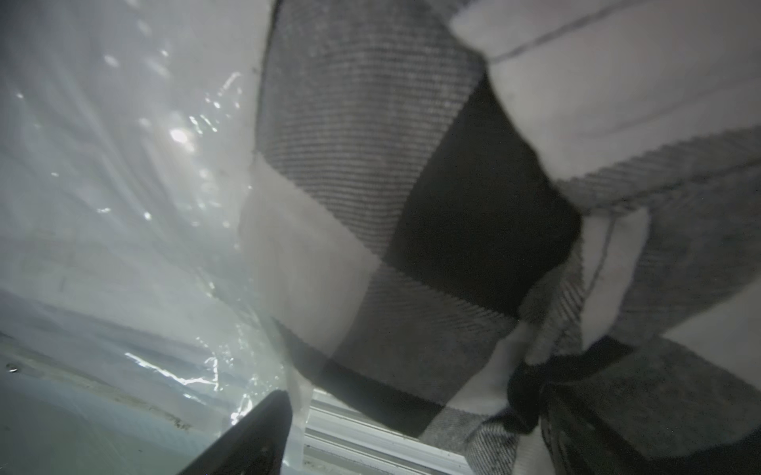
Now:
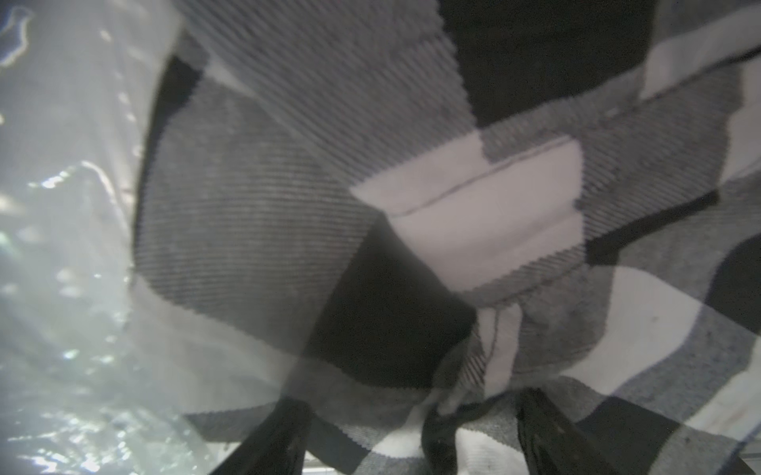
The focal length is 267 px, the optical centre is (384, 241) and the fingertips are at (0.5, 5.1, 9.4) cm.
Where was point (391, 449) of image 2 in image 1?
[466, 403]
